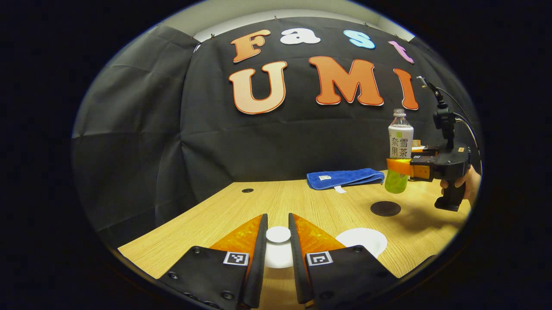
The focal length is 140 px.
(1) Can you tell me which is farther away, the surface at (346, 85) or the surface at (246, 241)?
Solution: The surface at (346, 85).
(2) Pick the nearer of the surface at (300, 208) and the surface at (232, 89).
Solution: The surface at (300, 208).
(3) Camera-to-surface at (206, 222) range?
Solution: ~12.5 inches.
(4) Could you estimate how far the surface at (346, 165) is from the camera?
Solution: ~24.7 inches.
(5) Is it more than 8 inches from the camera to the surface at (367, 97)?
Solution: Yep.
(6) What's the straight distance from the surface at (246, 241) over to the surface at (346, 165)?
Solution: ~25.7 inches.
